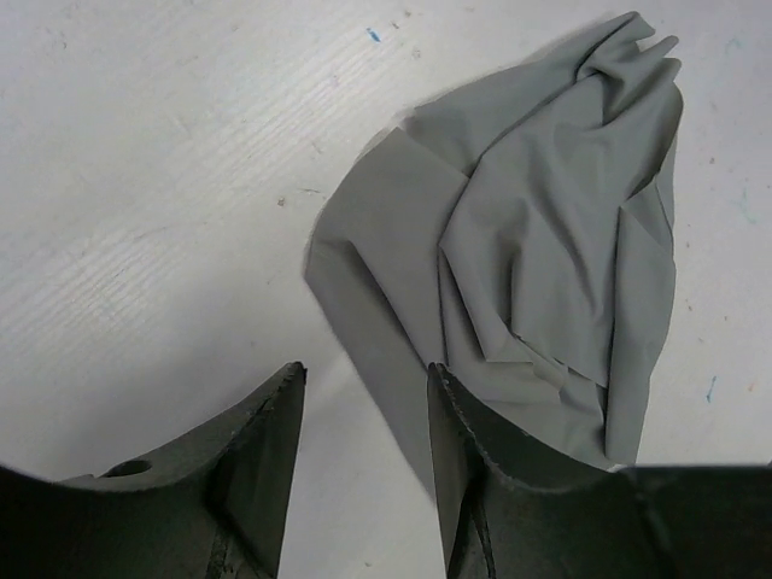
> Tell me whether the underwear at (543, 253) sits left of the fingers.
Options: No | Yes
No
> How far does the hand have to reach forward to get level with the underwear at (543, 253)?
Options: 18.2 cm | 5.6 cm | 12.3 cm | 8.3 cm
8.3 cm
